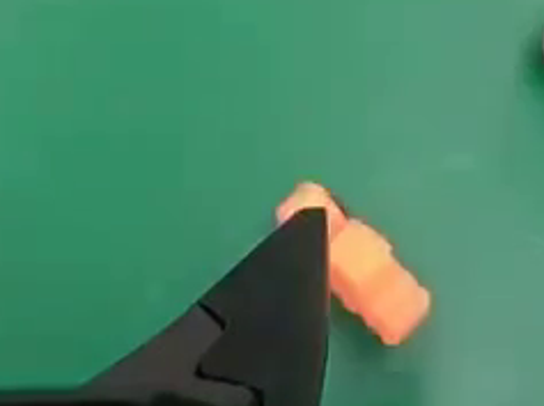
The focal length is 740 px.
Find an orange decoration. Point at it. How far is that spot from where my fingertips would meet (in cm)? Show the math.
Where the fingertips would meet: pixel (441, 253), depth ≈ 10.9 cm
Orange decoration: pixel (366, 274), depth ≈ 14.5 cm
Forward = object depth − fingertip depth = 14.5 − 10.9 = 3.6 cm
Right of the fingertips ≈ -1.1 cm
Down from the fingertips ≈ 1.0 cm
Straight-line distance = √(forward² + right² + down²) = √(3.6² + (-1.1)² + 1.0²) = 3.9 cm
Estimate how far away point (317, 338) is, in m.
0.093
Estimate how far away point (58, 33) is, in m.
0.165
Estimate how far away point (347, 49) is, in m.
0.178
